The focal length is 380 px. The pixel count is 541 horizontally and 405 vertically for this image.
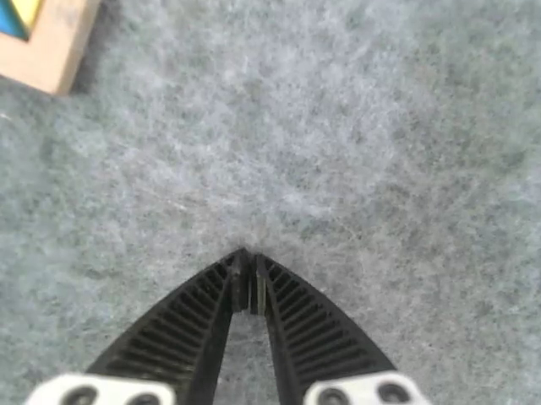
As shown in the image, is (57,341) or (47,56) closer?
(47,56)

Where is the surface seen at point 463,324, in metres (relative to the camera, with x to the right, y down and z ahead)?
(0.065, 0.043, 0.134)

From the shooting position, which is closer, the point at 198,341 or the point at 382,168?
the point at 198,341

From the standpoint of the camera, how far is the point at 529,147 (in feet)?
0.41

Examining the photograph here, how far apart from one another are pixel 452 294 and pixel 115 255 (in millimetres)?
111

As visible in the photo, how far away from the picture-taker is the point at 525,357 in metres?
0.14

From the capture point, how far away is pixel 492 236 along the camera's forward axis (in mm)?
129

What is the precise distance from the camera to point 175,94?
10.7 cm

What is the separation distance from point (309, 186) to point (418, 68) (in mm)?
49

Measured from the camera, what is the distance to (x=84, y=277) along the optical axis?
0.372 feet

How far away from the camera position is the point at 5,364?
0.12 m

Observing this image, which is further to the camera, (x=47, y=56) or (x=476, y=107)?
(x=476, y=107)

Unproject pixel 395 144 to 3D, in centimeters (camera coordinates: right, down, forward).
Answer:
(3.7, -1.8, 12.0)

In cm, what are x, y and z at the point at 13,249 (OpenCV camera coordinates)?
(-7.5, 1.3, 10.9)

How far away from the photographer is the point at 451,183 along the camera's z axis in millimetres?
124

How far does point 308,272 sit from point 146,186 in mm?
56

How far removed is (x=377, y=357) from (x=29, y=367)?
0.344ft

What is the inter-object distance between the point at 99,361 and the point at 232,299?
3.7 cm

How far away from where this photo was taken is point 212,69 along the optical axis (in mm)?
108

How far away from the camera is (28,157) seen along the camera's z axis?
105 mm

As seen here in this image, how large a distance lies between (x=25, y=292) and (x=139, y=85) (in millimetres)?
69
